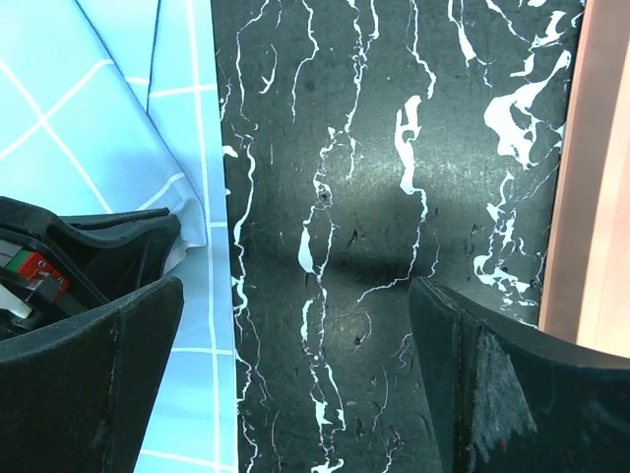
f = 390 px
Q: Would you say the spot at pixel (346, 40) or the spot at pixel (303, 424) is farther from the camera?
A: My answer is the spot at pixel (303, 424).
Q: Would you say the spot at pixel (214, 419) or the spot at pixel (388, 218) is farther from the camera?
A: My answer is the spot at pixel (214, 419).
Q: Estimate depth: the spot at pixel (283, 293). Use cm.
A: Close to 23.5 centimetres.
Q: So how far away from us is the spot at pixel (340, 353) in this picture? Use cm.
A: Around 23.2 centimetres.
